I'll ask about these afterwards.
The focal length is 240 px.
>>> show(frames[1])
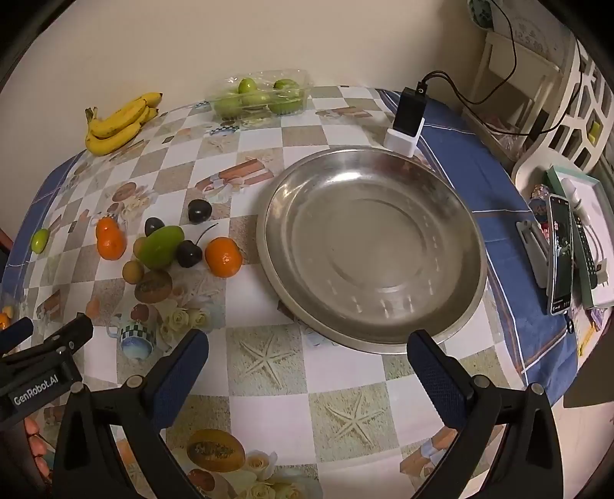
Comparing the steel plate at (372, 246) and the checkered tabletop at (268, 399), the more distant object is the steel plate.
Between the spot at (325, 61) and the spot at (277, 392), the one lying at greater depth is the spot at (325, 61).
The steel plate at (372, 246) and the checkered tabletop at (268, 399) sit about 17.6 centimetres from each other.
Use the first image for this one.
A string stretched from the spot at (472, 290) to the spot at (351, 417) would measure 16.0 centimetres.
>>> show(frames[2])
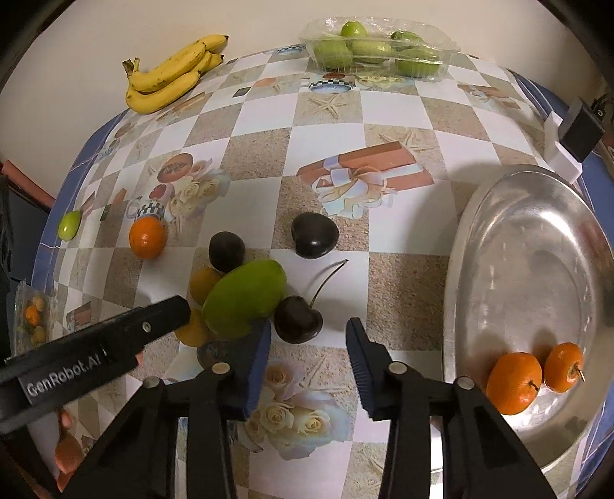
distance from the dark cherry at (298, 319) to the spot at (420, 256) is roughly 8.8 centimetres
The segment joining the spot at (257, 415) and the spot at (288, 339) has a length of 6.1 centimetres.
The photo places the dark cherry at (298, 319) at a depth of 12.7 centimetres.
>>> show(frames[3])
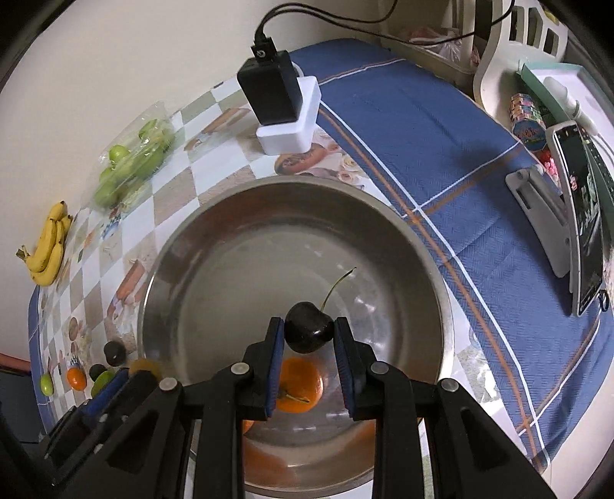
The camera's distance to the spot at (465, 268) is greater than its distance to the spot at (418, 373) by 2.4 centimetres.
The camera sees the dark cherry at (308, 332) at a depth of 11.7 centimetres.
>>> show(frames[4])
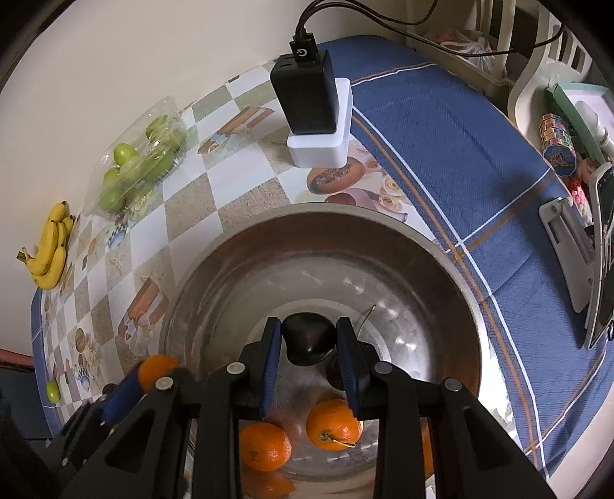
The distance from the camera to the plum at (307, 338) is 11.2 centimetres.
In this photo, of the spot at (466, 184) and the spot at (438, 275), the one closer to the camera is the spot at (438, 275).
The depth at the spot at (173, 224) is 22.7 centimetres.
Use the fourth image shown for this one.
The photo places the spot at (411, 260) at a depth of 14.1 centimetres.
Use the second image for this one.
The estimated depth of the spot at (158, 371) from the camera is 15.1 centimetres.
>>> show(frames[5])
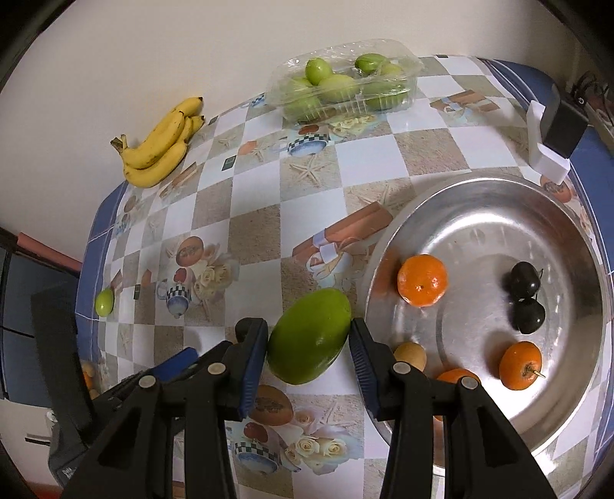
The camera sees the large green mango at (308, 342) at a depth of 10.5 centimetres.
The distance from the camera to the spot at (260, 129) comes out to 29.9 centimetres.
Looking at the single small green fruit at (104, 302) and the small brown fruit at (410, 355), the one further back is the single small green fruit.
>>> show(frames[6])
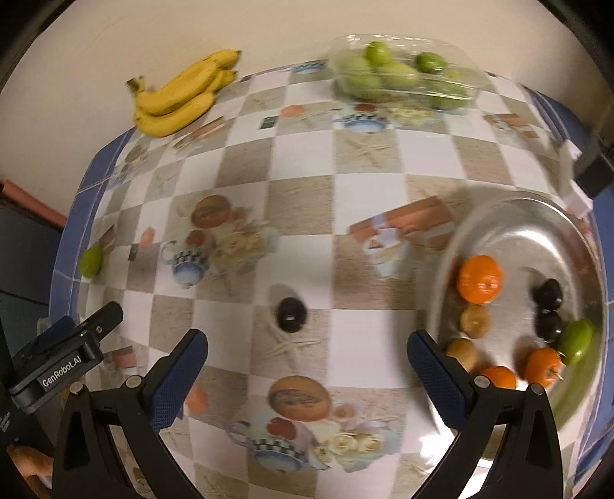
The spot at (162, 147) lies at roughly 30.7 centimetres from the camera.
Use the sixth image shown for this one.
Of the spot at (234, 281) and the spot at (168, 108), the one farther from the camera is the spot at (168, 108).
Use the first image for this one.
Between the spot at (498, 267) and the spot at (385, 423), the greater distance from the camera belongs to the spot at (498, 267).
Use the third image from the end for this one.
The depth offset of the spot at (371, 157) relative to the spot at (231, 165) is -3.5 centimetres.
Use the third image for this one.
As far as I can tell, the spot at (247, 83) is 14.7 centimetres from the camera.
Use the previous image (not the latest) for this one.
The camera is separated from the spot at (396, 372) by 7.1 centimetres.
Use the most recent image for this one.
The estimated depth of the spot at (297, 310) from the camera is 16.9 centimetres.
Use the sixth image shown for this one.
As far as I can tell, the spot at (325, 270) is 19.1 centimetres from the camera.
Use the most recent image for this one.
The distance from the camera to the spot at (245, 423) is 16.9 centimetres.
